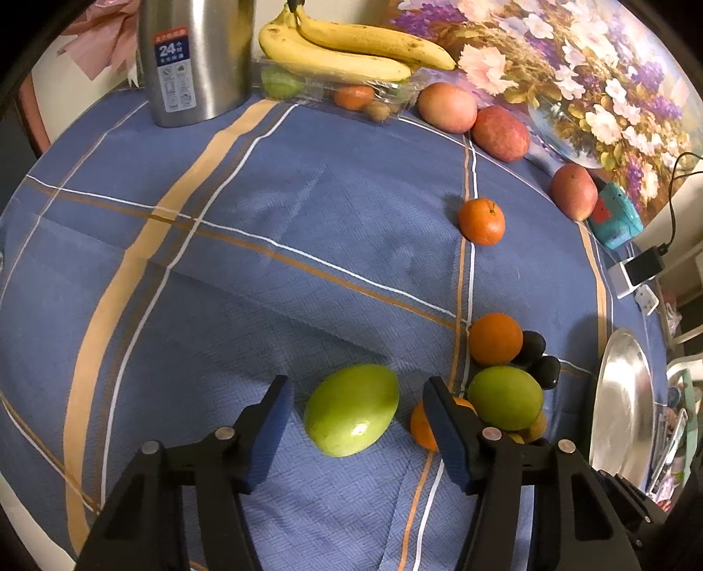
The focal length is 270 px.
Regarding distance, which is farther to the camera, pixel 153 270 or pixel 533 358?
pixel 533 358

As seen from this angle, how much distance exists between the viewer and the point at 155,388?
4.57 inches

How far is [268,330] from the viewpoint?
14.3 centimetres

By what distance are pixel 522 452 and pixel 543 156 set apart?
425 millimetres

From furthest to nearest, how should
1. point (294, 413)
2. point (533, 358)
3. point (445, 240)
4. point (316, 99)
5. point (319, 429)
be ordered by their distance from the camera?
point (316, 99), point (445, 240), point (533, 358), point (294, 413), point (319, 429)

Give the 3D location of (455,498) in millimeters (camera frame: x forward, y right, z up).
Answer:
(130, 63, -119)

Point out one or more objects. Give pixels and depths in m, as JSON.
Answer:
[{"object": "green fruit", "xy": [352, 410], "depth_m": 0.107}]

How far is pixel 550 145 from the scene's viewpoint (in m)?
0.27

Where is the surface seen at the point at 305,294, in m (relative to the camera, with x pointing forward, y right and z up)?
(0.155, -0.029, 0.008)

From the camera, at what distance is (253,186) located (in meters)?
0.17

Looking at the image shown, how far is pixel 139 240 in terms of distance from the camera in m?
0.14

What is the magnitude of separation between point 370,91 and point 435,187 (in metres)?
0.13

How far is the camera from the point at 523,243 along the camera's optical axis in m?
0.22

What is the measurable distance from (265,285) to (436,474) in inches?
5.95

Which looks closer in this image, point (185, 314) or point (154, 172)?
point (185, 314)

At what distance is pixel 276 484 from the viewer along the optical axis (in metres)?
0.12

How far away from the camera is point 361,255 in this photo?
0.17 m

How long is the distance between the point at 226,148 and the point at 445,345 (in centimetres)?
23.4
